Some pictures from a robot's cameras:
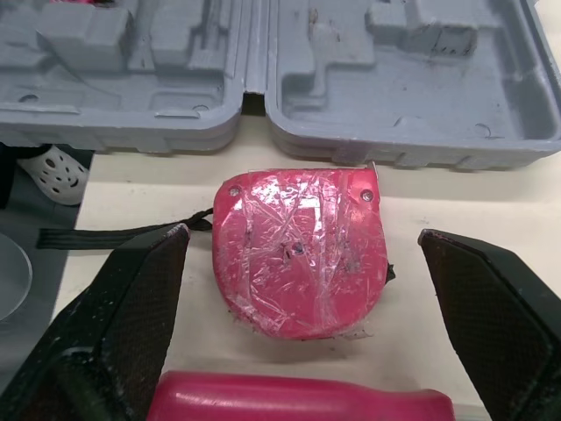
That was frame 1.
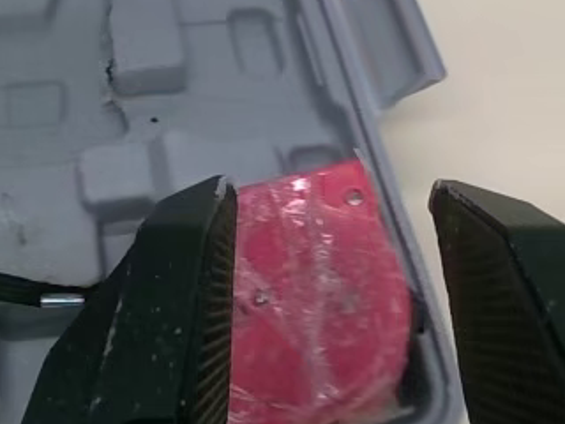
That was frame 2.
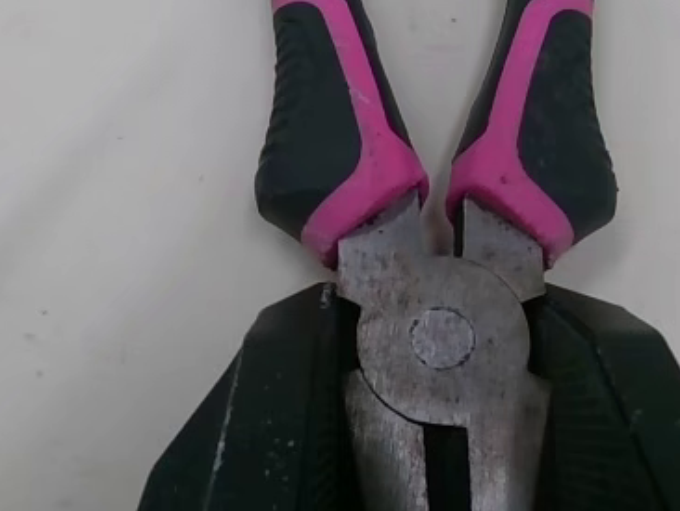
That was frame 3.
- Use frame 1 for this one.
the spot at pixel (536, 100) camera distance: 0.140 metres
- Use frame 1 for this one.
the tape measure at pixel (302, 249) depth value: 0.111 metres
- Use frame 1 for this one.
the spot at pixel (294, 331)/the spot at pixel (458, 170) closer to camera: the spot at pixel (294, 331)
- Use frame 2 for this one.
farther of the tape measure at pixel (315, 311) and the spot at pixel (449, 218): the tape measure at pixel (315, 311)
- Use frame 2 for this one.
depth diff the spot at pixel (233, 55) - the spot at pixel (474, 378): 0.103 metres
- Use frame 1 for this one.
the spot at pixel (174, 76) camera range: 0.144 metres
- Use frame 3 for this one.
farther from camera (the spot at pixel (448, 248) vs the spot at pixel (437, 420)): the spot at pixel (448, 248)
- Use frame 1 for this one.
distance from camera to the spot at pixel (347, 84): 0.147 metres
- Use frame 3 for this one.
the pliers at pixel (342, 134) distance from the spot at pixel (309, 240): 0.014 metres
